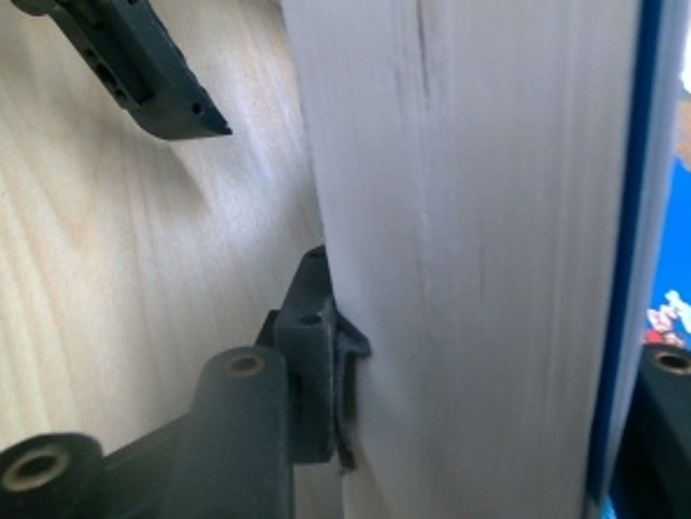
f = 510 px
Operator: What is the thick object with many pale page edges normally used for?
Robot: Reading
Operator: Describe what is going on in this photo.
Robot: Dark gripper parts are seen close up around a thick book, whose pale page edges face the camera. The book has a blue cover edge on its right side. A light wood-grain surface fills the left, and something bright blue with a colourful print shows at the far right.
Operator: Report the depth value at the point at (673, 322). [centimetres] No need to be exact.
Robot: 19 centimeters
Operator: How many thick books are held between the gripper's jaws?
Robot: There is one thick book.
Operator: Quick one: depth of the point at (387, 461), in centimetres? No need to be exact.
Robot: 8 centimeters
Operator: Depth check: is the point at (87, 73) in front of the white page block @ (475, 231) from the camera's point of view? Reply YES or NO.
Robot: NO
